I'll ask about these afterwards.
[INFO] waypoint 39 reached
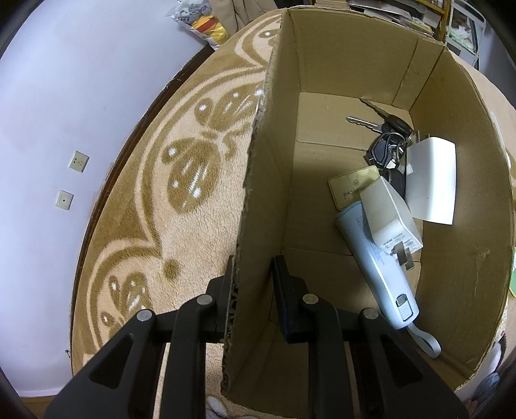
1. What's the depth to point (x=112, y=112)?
675mm.
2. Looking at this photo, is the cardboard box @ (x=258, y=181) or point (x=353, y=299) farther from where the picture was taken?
Point (x=353, y=299).
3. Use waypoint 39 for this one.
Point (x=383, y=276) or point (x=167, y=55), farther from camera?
Point (x=167, y=55).
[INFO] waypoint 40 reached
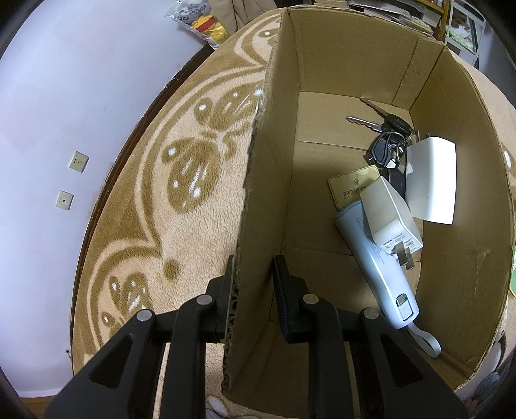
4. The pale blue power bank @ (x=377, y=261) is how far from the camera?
116mm.
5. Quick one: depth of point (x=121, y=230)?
238mm.
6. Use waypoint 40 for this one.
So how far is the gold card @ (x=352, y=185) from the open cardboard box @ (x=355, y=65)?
116mm.
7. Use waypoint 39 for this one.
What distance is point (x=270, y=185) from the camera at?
95mm.
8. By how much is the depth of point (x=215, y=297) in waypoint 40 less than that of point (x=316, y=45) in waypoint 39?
34mm.
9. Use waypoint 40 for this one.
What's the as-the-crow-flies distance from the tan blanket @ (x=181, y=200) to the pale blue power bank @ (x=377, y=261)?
200mm.
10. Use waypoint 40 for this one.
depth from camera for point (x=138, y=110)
795mm.
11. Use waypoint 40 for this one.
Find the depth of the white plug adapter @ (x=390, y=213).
101mm.
